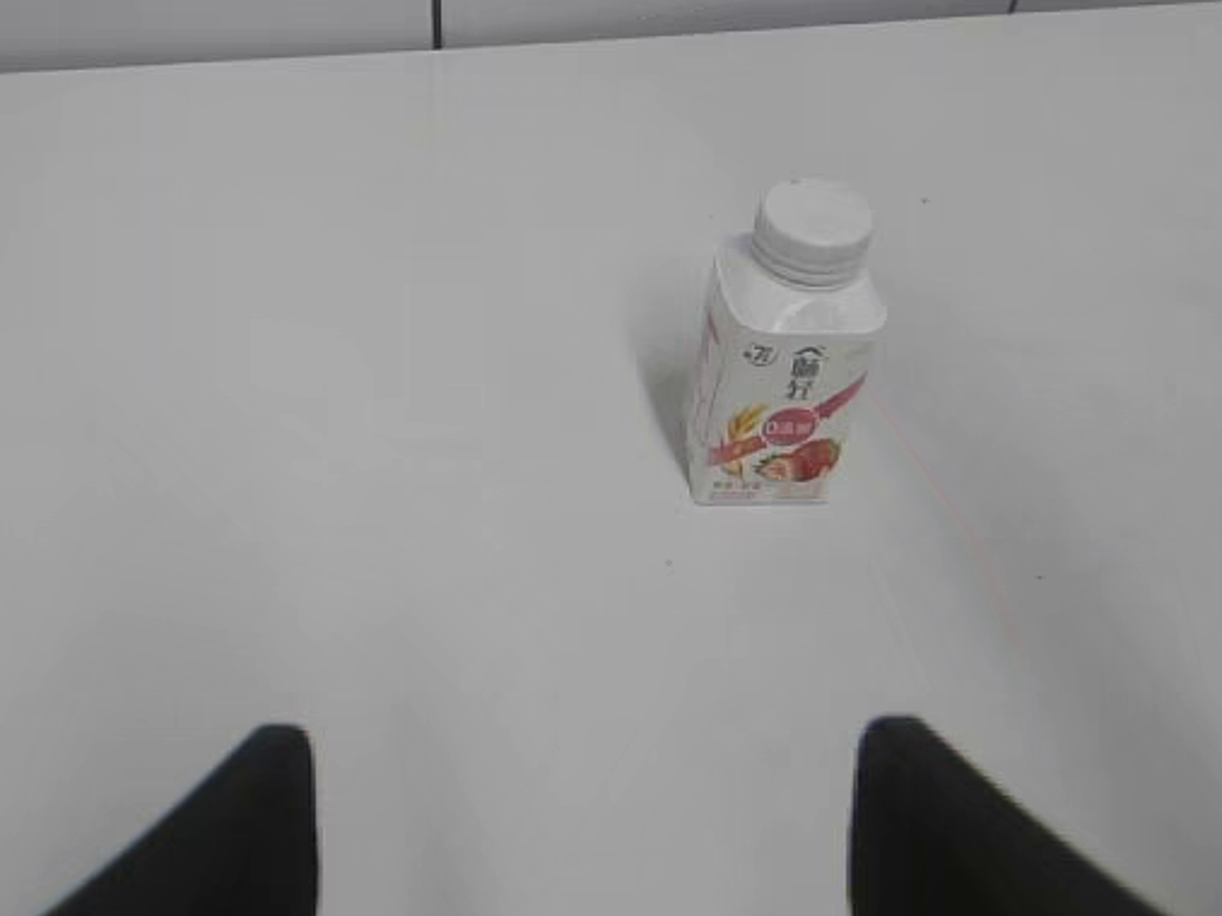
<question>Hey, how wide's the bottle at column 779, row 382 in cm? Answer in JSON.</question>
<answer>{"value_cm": 5.7}</answer>
